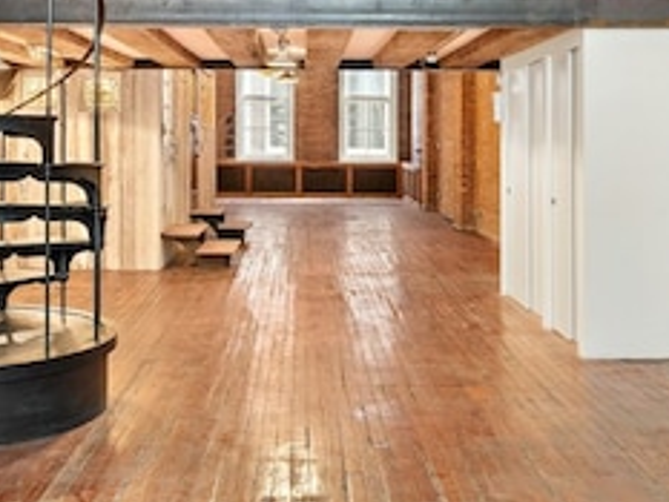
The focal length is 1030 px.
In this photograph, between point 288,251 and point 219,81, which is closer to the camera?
point 288,251

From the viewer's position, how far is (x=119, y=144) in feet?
35.0

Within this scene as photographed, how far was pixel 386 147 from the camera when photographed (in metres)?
22.4

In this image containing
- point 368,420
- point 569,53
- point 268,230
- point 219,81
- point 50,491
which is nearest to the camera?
point 50,491

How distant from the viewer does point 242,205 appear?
2029 cm

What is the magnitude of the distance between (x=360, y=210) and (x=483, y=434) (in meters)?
13.7

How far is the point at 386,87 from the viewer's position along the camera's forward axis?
22.1 metres

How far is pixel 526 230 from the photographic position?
27.3 feet

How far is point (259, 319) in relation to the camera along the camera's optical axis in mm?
8009

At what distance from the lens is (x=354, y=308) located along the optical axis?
854 cm

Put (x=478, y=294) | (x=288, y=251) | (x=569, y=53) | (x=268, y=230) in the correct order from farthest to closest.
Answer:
(x=268, y=230) → (x=288, y=251) → (x=478, y=294) → (x=569, y=53)

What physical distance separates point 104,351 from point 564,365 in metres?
2.82

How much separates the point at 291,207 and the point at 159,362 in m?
13.1

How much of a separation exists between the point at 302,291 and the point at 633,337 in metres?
3.62

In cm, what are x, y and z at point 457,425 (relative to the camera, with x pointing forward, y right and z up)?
(515, 60, -84)

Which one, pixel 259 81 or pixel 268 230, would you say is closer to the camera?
pixel 268 230

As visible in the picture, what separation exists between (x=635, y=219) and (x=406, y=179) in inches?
589

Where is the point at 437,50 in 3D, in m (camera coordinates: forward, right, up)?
(10.03, 1.03, 2.00)

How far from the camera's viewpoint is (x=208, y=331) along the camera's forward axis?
24.8ft

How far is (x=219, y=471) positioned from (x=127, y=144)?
22.0 ft

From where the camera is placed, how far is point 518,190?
28.1 feet

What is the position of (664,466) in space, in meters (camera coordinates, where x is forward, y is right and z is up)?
(4.56, 1.42, -0.91)

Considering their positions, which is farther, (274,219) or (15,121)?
(274,219)
